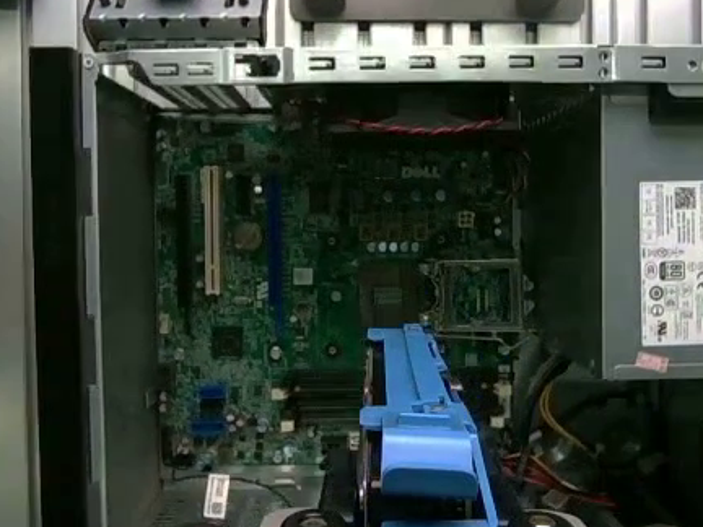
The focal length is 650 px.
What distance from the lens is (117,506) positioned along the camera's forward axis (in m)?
0.334

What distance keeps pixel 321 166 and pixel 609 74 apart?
209 millimetres

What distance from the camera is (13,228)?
0.459 metres

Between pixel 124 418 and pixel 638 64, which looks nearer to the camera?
pixel 638 64

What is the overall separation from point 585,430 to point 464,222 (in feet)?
0.568

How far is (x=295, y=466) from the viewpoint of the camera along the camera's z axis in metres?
0.454

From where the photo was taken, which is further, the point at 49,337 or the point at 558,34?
the point at 558,34

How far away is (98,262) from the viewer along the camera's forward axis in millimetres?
291

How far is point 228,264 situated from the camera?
1.440 ft

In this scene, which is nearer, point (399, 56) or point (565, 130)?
point (399, 56)

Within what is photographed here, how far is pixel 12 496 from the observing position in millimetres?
474

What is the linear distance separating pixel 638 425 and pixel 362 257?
0.749ft

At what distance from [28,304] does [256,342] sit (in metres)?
0.167

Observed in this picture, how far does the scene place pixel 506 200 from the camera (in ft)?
1.424

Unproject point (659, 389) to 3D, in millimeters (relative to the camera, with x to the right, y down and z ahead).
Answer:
(218, 89, 449)

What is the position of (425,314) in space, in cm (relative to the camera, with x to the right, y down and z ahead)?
(5.1, 3.4, 43.9)

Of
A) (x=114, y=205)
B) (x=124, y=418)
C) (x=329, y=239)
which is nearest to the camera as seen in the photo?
(x=114, y=205)

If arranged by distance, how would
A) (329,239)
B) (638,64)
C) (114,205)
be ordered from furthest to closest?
1. (329,239)
2. (114,205)
3. (638,64)

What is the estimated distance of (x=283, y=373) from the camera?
1.462 ft

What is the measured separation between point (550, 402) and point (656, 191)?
207 mm

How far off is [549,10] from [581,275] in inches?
8.57

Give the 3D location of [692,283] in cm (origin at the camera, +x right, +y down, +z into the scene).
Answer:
(16.1, 1.0, 29.8)

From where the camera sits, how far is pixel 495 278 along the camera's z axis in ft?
1.437
